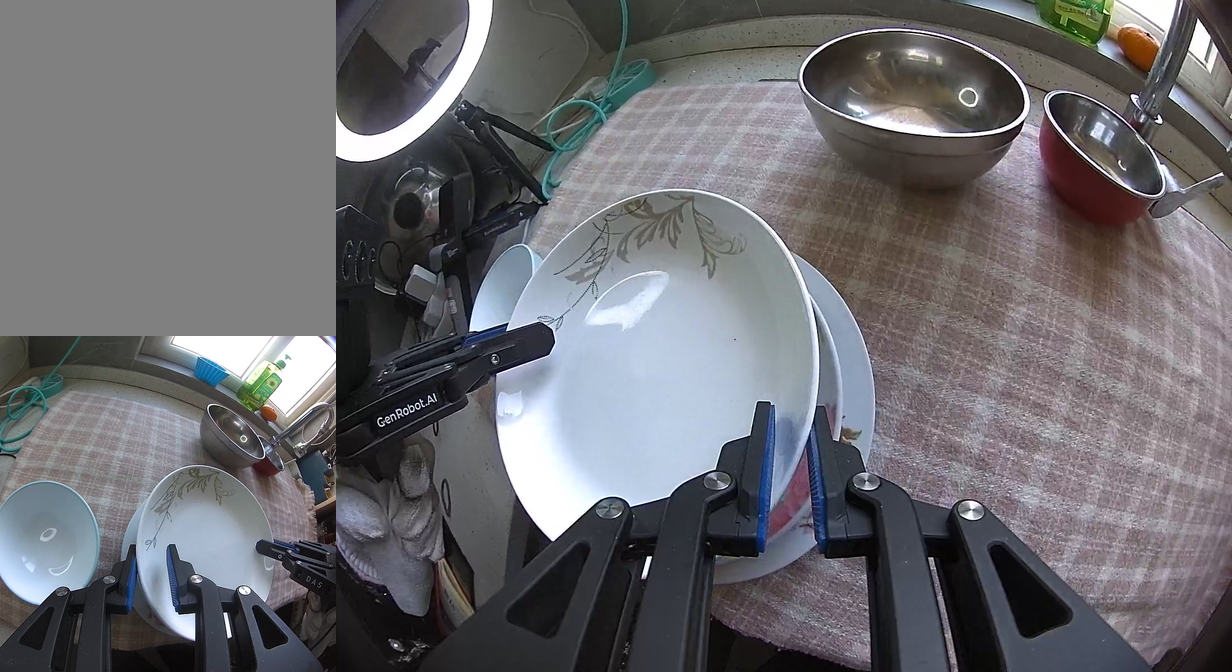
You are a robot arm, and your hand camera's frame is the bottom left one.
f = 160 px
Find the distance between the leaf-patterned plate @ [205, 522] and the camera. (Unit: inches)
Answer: About 6.8 inches
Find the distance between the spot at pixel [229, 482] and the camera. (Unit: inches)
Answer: About 7.2 inches
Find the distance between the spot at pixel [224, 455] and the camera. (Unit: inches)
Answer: About 9.9 inches
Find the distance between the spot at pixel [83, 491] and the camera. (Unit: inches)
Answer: About 7.1 inches
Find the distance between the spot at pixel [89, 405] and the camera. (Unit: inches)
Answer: About 9.3 inches
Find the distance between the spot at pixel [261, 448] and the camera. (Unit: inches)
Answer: About 11.1 inches
